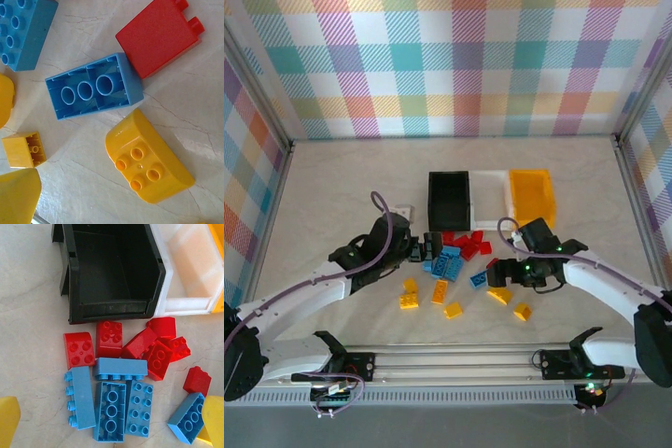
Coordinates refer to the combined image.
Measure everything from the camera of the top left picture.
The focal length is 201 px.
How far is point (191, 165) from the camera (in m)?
0.133
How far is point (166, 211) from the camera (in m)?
0.149
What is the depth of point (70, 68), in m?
0.161
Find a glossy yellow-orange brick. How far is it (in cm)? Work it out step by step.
Pixel: (146, 157)
Edge pixels: (116, 125), (172, 195)
Apparent span = √((172 - 116)² + (195 - 125)²) = 90 px
True span ≈ 5.9 cm
Distance from the camera = focal length × true span / apparent span = 201 × 5.9 / 90 = 13.2 cm
